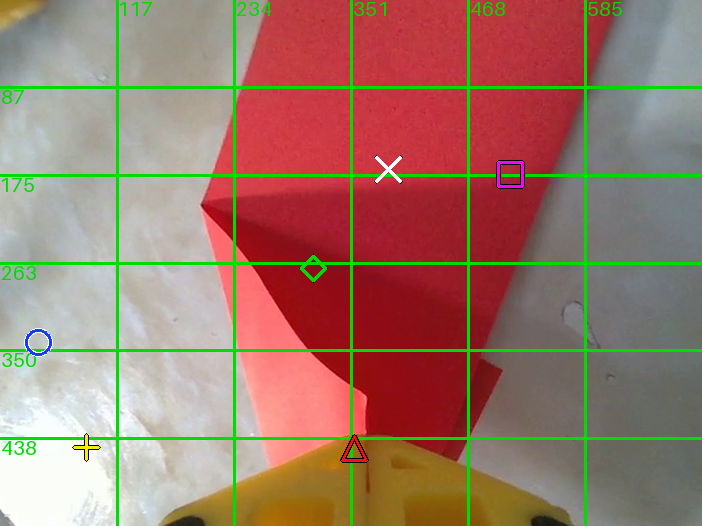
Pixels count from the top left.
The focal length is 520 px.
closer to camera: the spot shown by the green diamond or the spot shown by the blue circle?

spot shown by the green diamond

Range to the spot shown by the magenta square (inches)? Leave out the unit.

4.9

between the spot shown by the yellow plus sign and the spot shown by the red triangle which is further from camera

spot shown by the yellow plus sign

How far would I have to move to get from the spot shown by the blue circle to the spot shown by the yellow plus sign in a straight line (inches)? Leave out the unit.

1.8

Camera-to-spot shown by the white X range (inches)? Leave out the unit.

5.4

